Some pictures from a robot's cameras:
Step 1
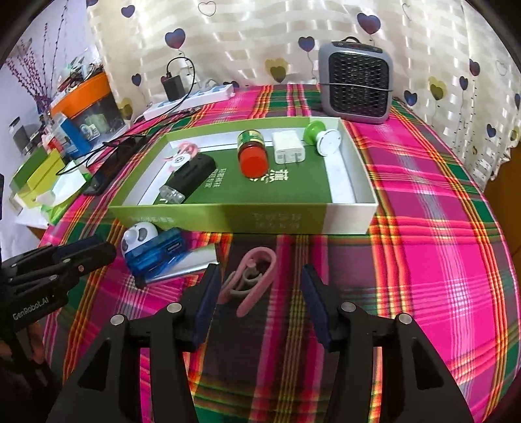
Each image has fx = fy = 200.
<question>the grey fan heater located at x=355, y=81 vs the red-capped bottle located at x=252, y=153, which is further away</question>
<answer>grey fan heater</answer>
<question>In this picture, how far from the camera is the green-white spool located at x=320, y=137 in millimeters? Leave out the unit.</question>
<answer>192</answer>
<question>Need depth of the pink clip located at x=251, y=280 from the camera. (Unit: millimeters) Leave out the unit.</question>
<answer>125</answer>
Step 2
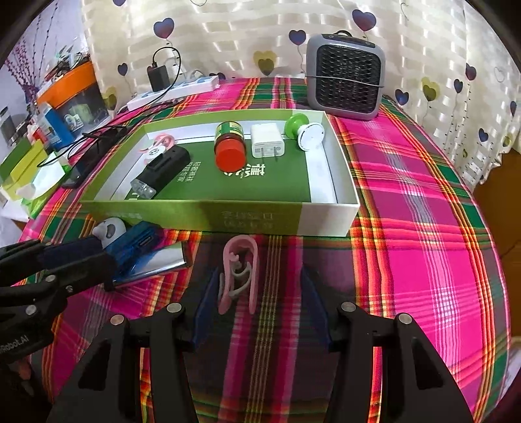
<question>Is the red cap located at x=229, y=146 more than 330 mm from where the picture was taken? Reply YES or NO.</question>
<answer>NO</answer>
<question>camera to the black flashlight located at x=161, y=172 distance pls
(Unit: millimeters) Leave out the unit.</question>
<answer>174</answer>
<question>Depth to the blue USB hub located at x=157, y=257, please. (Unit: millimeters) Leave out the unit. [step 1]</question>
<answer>140</answer>
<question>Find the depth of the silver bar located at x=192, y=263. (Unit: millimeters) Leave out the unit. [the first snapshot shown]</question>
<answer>143</answer>
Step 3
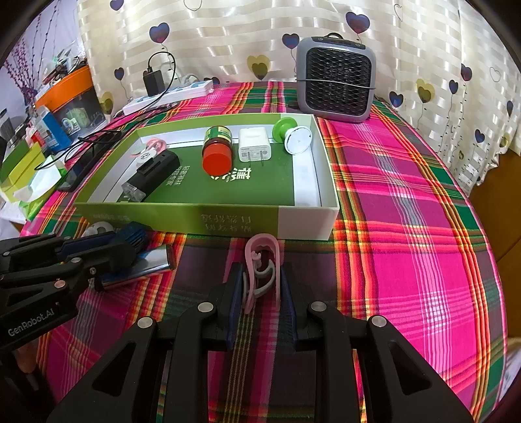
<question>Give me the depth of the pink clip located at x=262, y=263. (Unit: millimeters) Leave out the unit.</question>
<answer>131</answer>
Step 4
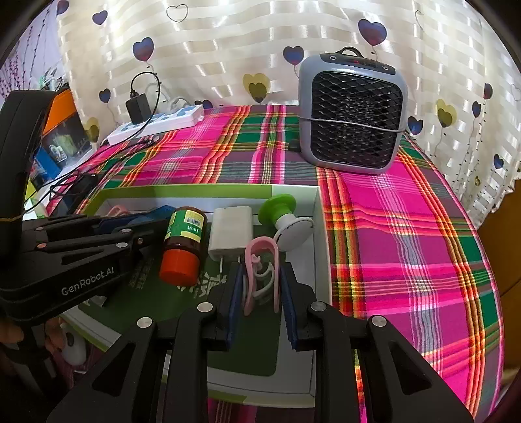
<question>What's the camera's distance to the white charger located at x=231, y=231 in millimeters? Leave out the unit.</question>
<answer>145</answer>
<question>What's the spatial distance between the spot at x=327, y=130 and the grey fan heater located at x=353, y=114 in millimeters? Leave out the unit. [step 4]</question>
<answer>33</answer>
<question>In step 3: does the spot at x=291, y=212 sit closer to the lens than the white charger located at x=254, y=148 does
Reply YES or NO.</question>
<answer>YES</answer>
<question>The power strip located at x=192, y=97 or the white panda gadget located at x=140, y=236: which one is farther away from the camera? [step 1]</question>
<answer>power strip</answer>
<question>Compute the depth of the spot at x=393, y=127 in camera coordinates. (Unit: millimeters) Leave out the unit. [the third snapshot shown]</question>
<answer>266</answer>
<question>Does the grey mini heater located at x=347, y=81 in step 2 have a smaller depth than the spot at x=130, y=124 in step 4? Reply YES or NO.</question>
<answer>YES</answer>
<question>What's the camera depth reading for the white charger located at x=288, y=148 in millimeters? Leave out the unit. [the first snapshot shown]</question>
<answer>198</answer>
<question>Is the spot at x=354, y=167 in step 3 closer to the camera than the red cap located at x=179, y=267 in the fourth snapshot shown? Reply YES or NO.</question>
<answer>NO</answer>
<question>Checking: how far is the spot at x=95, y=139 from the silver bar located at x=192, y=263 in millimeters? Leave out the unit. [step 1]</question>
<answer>624</answer>
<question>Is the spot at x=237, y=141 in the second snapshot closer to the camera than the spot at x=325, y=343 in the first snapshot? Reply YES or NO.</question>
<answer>NO</answer>
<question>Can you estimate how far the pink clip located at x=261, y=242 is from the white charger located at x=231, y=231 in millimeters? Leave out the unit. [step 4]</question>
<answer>29</answer>
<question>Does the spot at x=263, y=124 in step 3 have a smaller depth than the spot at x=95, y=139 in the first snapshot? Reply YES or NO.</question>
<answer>YES</answer>
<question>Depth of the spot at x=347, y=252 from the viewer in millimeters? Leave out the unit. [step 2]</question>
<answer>131</answer>
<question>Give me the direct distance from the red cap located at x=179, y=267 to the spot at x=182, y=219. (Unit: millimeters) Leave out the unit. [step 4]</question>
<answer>38</answer>
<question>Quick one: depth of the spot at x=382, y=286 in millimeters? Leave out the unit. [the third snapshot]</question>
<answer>114</answer>
